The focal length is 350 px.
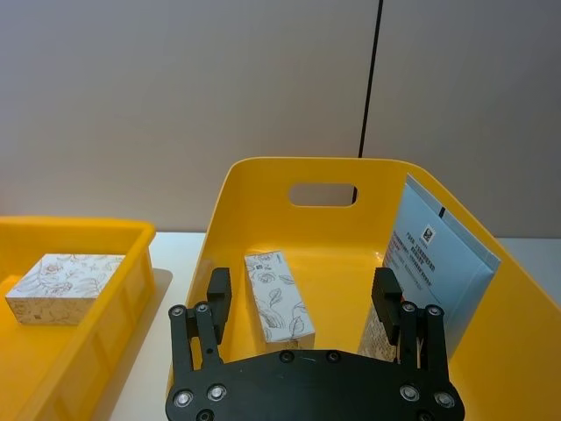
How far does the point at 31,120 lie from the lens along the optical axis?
0.379 metres

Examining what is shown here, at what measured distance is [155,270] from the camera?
0.386 m

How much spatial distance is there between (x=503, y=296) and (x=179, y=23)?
36.3 centimetres

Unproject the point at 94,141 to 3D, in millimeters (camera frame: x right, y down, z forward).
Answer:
(-215, -79, 392)

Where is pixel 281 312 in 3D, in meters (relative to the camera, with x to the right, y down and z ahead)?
(0.000, 0.075, 0.254)

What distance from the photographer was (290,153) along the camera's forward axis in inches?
15.79

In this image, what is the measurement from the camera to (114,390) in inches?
10.43

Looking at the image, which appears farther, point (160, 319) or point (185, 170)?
point (185, 170)

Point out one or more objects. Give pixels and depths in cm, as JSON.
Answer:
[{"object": "flat carton", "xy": [278, 296], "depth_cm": 26.8}]

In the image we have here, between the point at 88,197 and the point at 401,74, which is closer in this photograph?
the point at 401,74

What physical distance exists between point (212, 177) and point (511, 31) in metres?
0.348

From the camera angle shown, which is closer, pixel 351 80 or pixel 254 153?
pixel 351 80

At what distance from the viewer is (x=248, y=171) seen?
0.363m

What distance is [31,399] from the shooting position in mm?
184

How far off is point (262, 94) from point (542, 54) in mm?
288

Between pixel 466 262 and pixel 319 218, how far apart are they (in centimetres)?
26.3

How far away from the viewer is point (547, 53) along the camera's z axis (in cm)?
34.6

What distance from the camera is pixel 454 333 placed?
0.163 metres
